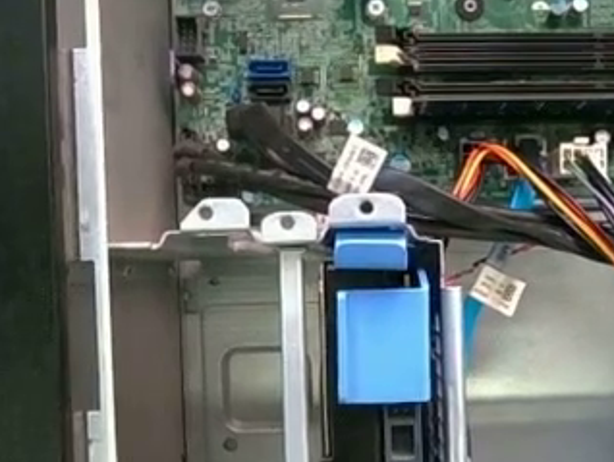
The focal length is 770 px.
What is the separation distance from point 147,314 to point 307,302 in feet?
0.385

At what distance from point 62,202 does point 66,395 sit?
40 millimetres

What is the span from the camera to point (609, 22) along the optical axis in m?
0.311

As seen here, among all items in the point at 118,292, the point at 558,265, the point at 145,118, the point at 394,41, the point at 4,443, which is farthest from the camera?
the point at 558,265

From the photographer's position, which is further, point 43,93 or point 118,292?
point 118,292

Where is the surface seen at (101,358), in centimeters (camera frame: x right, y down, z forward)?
(-4.3, 2.7, 16.9)

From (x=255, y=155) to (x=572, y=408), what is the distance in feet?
0.578

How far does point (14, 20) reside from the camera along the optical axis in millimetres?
167

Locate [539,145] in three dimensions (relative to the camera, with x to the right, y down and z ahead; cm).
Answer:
(8.9, -3.3, 28.5)

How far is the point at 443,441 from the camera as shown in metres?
0.183

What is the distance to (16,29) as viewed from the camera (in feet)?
0.549

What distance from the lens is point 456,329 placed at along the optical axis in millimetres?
184

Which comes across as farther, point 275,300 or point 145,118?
point 275,300

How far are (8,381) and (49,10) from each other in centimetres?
7.6

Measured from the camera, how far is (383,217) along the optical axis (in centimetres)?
17.4

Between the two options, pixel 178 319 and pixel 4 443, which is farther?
pixel 178 319

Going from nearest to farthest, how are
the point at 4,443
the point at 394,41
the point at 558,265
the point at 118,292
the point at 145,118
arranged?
the point at 4,443 < the point at 118,292 < the point at 145,118 < the point at 394,41 < the point at 558,265

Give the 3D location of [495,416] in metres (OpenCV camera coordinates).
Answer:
(0.083, 0.082, 0.324)

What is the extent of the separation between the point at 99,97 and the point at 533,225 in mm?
150

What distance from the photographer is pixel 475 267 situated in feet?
0.895

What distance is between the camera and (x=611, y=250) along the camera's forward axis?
10.00 inches

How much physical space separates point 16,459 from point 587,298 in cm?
24.5

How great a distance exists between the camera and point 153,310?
294mm
